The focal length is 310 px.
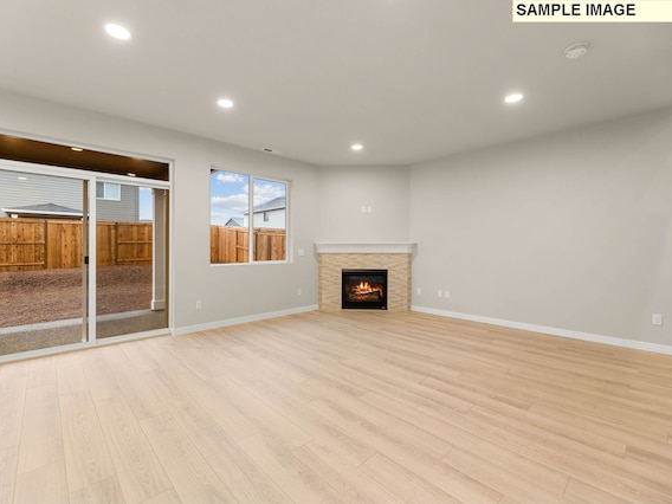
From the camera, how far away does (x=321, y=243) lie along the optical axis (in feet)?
19.2

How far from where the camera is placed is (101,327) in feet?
12.0

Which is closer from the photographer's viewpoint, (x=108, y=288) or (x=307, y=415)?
(x=307, y=415)

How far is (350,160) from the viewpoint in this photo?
5657 mm

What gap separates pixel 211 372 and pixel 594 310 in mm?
4652

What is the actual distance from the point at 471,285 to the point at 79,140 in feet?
18.8

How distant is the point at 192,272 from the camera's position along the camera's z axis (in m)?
4.22

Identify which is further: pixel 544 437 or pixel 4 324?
pixel 4 324

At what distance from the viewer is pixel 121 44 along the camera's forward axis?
2.26 m

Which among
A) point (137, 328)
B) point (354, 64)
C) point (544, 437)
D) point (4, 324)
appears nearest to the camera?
point (544, 437)

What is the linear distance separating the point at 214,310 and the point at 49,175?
2.53 m

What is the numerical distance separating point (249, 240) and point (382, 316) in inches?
104

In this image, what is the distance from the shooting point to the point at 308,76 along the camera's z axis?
9.14ft

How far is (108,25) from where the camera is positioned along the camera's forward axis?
2.06 m

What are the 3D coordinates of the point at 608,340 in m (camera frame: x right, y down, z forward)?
(3.36, 1.09, 3.99)

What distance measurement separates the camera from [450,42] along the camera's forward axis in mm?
2362

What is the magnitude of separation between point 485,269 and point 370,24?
4020 mm

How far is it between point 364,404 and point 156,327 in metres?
3.21

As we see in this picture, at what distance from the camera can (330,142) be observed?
462 cm

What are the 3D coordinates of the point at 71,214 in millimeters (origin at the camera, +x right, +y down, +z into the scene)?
(-3102, -436, 3411)

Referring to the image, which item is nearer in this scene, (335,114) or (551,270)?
(335,114)

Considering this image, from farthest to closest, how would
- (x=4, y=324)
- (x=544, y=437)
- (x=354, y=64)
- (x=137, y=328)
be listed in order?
(x=137, y=328) > (x=4, y=324) > (x=354, y=64) > (x=544, y=437)

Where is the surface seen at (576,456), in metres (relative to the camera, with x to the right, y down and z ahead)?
(1.37, 1.17, 1.84)
